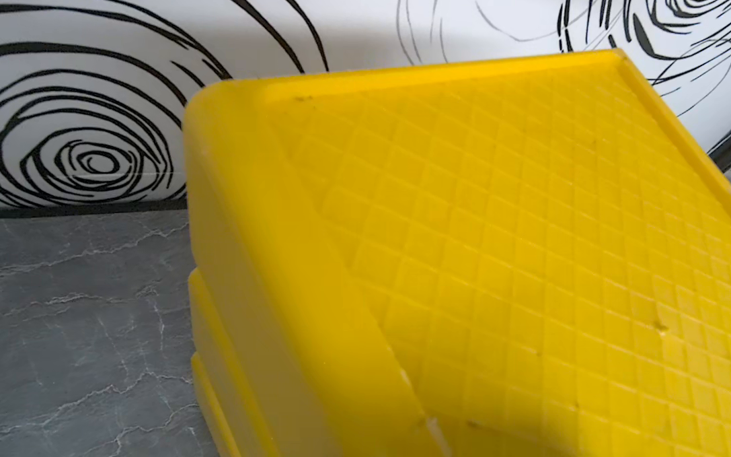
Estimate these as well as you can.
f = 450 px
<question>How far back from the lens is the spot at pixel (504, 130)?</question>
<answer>about 139 millimetres</answer>
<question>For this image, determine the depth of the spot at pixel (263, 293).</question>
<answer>about 97 millimetres</answer>
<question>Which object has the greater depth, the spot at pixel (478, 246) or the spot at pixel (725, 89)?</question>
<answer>the spot at pixel (725, 89)</answer>
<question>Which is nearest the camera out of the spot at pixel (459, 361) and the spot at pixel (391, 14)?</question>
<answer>the spot at pixel (459, 361)</answer>
